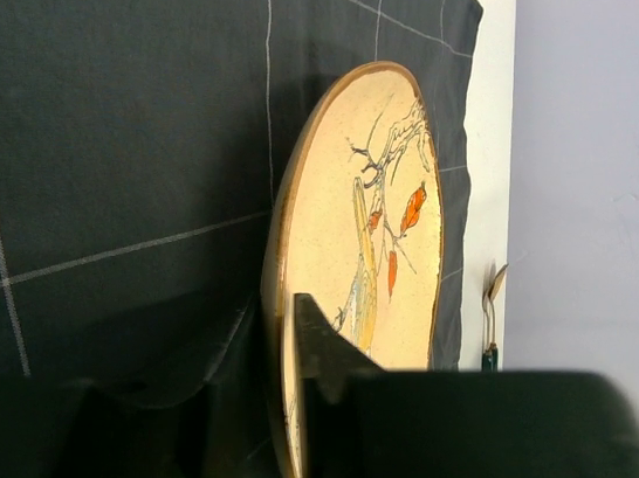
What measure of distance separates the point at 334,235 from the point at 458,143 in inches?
9.35

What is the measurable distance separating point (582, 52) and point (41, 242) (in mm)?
688

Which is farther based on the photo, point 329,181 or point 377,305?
point 377,305

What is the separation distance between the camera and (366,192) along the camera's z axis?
0.219 metres

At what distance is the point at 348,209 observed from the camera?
205mm

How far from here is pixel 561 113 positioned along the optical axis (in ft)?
2.064

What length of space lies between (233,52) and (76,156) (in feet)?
0.217

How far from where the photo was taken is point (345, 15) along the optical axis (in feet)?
0.691

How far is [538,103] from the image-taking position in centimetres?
64.0

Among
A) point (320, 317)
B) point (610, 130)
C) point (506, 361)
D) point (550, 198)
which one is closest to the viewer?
point (320, 317)

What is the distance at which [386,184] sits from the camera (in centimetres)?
23.6

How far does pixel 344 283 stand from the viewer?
0.685 feet

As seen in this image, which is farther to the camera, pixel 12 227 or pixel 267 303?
pixel 267 303

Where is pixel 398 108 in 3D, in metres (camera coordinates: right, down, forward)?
(0.037, -0.062, 0.220)

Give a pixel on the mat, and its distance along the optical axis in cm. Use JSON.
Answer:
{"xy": [101, 137], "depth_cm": 10.9}

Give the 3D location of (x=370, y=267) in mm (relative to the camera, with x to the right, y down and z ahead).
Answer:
(25, 14, 231)

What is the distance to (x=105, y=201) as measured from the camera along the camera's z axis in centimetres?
11.2

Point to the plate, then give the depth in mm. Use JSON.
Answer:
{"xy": [392, 195], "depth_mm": 245}

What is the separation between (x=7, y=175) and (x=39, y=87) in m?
0.021

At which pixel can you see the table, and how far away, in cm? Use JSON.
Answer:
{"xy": [494, 102], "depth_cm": 50.8}
